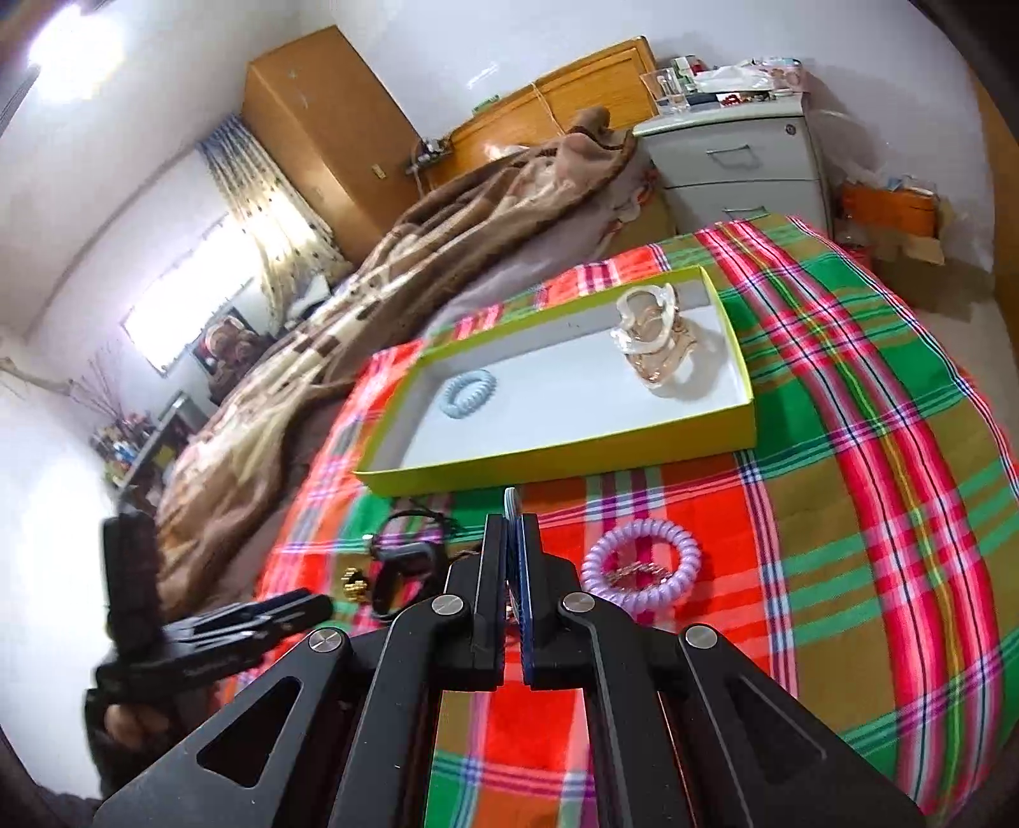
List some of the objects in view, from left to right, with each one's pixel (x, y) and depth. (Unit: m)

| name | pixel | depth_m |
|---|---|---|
| brown blanket | [222, 487] | 0.705 |
| patterned curtain | [295, 245] | 2.137 |
| small gold hair clip | [355, 586] | 0.241 |
| blue spiral hair tie | [465, 393] | 0.345 |
| yellow and white box | [565, 402] | 0.271 |
| purple spiral hair tie | [671, 588] | 0.140 |
| gray drawer cabinet | [752, 160] | 0.536 |

